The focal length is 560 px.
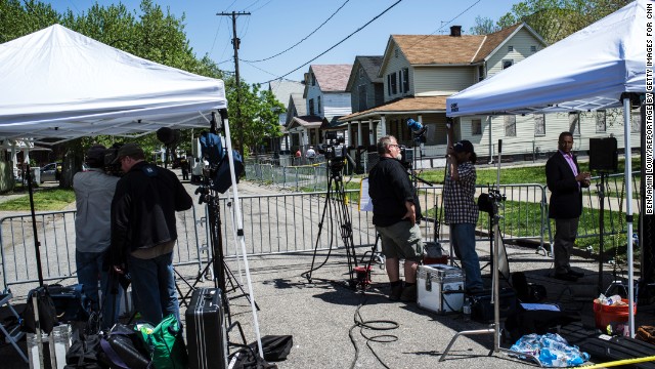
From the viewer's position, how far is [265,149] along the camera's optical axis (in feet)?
242

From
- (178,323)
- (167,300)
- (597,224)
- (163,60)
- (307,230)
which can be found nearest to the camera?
(178,323)

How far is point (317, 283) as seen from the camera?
787cm

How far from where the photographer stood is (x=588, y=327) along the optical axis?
209 inches

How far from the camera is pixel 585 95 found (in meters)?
5.13

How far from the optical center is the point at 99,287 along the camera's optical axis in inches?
243

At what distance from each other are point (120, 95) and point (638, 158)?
26970 mm

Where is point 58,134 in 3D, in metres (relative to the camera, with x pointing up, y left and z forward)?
(0.59, 3.21, 6.70)

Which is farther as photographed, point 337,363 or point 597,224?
point 597,224

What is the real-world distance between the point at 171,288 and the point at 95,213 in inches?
46.9

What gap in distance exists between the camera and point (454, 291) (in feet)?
20.4

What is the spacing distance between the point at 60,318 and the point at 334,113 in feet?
155

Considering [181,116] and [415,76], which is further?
[415,76]

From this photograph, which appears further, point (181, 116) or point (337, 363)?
point (181, 116)

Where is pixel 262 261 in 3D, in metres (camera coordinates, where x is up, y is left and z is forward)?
(-1.32, 1.11, 9.59)

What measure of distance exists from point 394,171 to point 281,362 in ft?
8.40

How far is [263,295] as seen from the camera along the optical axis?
7340mm

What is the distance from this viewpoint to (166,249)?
5148 millimetres

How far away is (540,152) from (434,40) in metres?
10.2

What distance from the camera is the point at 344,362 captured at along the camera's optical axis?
4961mm

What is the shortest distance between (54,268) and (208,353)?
6804mm

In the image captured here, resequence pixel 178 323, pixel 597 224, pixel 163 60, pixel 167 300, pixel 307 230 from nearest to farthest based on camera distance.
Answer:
pixel 178 323, pixel 167 300, pixel 597 224, pixel 307 230, pixel 163 60

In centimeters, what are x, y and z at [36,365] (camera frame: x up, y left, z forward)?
(-141, 227, 436)
